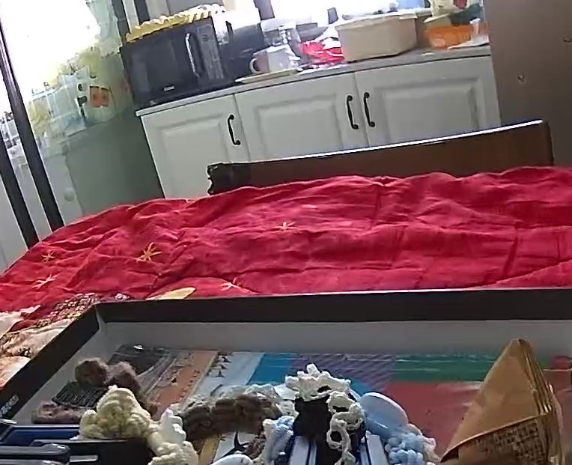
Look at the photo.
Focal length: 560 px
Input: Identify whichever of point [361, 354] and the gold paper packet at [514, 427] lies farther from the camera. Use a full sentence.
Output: Of point [361, 354] and the gold paper packet at [514, 427], the one farther from the camera is point [361, 354].
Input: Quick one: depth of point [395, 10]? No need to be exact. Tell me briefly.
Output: The z-distance from the camera to point [395, 10] is 185 cm.
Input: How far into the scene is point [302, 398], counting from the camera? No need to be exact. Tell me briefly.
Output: Point [302, 398] lies at roughly 13 cm from the camera.
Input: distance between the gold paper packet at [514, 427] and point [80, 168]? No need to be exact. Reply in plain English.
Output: Straight-line distance, the gold paper packet at [514, 427] to point [80, 168]: 208 cm.
